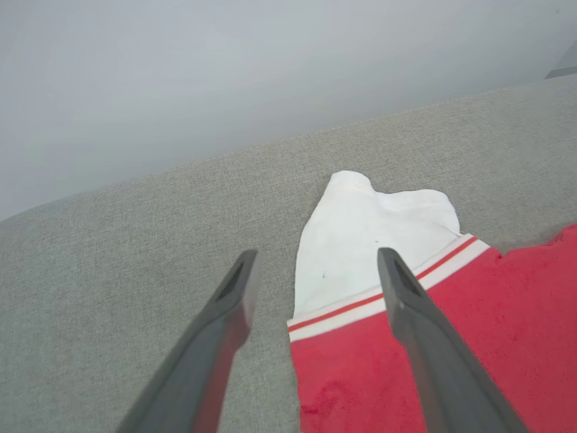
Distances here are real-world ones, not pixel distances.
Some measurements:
the spot at pixel [273, 198] → the spot at pixel [265, 406] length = 0.155 m.
which nearer the spot at pixel [265, 406] or the spot at pixel [30, 282] = The spot at pixel [265, 406].
camera range to the spot at pixel [273, 198] = 0.261 m.
the spot at pixel [136, 257] to the spot at pixel [236, 415] straight line = 0.146 m.
the spot at pixel [179, 296] vs the spot at pixel [236, 415] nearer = The spot at pixel [236, 415].
the spot at pixel [136, 257] depth value = 0.259 m.
the spot at pixel [574, 266] z-depth = 0.199 m.
